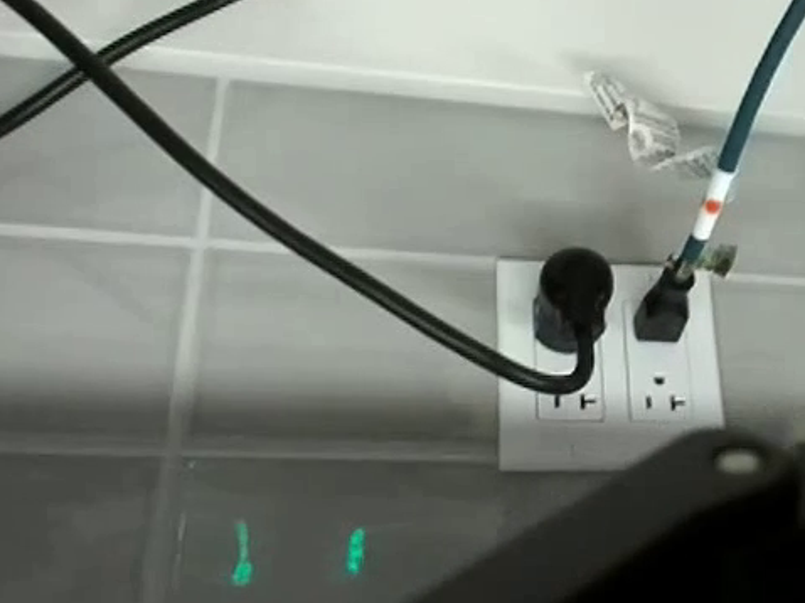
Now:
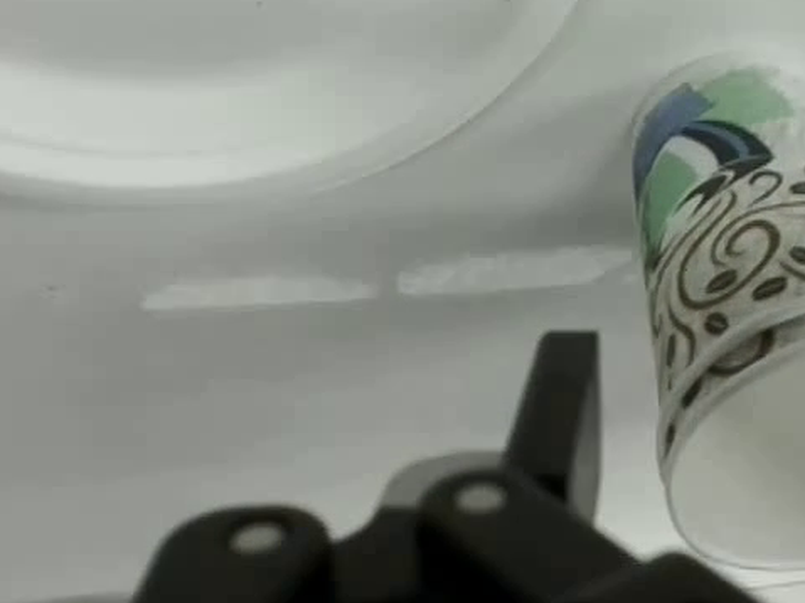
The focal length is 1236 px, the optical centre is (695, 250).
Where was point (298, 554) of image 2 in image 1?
on the gripper
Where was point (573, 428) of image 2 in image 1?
on the gripper
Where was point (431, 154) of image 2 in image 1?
out of view
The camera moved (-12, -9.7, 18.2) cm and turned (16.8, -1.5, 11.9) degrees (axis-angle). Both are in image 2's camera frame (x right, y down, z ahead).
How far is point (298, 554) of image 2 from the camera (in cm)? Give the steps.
Match in image 1: it moves with the camera, so can't triangulate
Estimated depth ≈ 10.5 cm
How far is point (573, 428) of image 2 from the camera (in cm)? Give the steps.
Match in image 1: it moves with the camera, so can't triangulate
Estimated depth ≈ 13.0 cm
